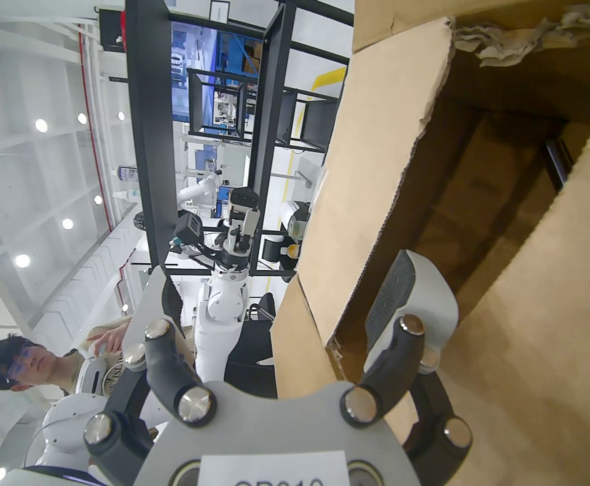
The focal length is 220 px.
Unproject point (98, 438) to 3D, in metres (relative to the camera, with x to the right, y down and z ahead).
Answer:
(-0.053, 0.053, 0.060)

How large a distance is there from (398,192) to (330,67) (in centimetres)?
225.3

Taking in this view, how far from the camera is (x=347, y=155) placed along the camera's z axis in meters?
0.180

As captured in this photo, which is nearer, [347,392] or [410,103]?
[347,392]

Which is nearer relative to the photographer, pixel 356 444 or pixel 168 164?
pixel 356 444

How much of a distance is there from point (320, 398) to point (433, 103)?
0.135 m

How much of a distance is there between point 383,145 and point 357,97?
6.2 centimetres

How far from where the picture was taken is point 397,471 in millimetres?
53

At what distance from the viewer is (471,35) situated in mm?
84

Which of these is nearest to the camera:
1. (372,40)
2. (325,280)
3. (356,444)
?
(356,444)

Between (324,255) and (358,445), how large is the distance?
0.165 m

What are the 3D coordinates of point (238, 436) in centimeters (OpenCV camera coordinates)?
(-1.2, 4.8, 5.7)

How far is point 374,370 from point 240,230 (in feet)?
1.237

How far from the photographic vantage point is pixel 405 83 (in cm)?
11.6

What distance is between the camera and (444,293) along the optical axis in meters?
0.081

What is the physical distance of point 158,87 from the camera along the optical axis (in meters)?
0.581

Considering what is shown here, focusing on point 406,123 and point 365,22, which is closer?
point 406,123

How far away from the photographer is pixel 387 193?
5.13 inches

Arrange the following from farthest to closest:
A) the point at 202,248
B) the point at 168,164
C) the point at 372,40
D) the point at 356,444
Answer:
1. the point at 168,164
2. the point at 202,248
3. the point at 372,40
4. the point at 356,444

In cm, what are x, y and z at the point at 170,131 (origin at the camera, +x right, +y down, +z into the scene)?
(-38.0, -38.8, 71.2)

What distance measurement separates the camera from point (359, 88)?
16.3 cm

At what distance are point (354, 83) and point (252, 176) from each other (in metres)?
0.775

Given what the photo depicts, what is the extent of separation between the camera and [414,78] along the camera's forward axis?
0.110m
